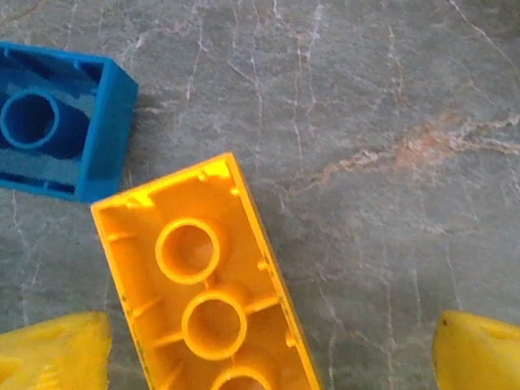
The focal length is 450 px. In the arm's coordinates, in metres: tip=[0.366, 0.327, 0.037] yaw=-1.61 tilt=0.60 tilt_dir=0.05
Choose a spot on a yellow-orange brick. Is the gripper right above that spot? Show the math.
Yellow-orange brick: at (209, 317)
Spot straight below the gripper: (273, 331)
Error right in the picture ≈ -0.013 m
Error up in the picture ≈ 0.002 m
Picture right, in the arm's axes = (cos(yaw), sin(yaw)) = (cos(-1.61), sin(-1.61)) = (-0.039, -0.999)
Picture up, in the arm's axes = (-sin(yaw), cos(yaw)) = (0.999, -0.039)
Move = error right × picture right + error up × picture up = -0.013 × (-0.039, -0.999) + 0.002 × (0.999, -0.039) = (0.003, 0.013) m
Goal = tip + move = (0.366, 0.327) + (0.003, 0.013) = (0.369, 0.340) m
Length of the move = √(0.003² + 0.013²) = 0.013 m
Lined up (within 0.02 m)? 0.013 < 0.02, so yes
